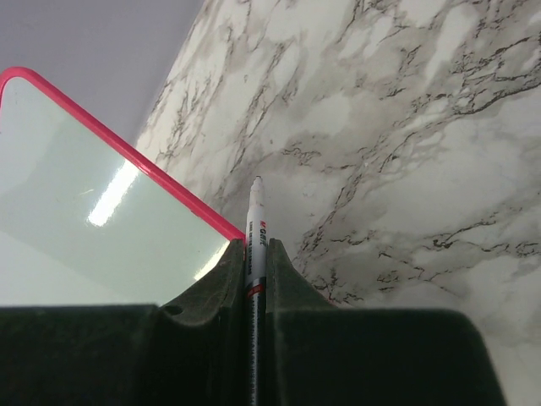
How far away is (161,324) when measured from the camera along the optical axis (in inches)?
1.34

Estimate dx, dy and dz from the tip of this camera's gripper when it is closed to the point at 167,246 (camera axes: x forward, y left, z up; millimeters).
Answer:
(26, 49, -2)

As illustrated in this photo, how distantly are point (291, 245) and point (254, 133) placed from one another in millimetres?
113

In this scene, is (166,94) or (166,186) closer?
(166,186)

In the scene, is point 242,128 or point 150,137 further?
point 150,137

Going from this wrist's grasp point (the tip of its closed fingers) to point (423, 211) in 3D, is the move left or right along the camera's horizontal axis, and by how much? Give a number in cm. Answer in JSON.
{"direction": "right", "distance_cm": 8.8}

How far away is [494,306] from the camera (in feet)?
0.495

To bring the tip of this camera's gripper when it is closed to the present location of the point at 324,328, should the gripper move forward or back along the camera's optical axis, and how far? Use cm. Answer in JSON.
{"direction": "back", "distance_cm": 11.5}

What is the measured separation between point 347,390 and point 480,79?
0.605 feet

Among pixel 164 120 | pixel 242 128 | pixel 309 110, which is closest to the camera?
pixel 309 110

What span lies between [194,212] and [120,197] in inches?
1.98

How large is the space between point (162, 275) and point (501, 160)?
18.0cm

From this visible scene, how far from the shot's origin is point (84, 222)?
0.192m

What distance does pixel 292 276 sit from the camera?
99mm

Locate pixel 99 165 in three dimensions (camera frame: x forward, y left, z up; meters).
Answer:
(0.184, 0.097, 0.022)

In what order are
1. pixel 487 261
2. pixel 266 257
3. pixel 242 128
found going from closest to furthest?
pixel 266 257, pixel 487 261, pixel 242 128

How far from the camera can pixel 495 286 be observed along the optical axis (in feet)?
0.496

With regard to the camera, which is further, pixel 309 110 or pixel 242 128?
pixel 242 128

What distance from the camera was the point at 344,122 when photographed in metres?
0.227

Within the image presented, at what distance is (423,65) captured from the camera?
189mm

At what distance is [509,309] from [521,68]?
11.1 centimetres

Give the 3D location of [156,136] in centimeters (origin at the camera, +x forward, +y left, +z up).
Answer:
(48.6, 17.0, 10.0)

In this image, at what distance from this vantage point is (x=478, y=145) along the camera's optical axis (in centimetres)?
16.3

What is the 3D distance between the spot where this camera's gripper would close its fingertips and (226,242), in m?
0.019

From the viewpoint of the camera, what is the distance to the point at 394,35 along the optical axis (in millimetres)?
205

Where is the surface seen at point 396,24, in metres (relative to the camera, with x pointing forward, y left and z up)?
(0.205, -0.077, 0.113)

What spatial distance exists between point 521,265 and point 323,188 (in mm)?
123
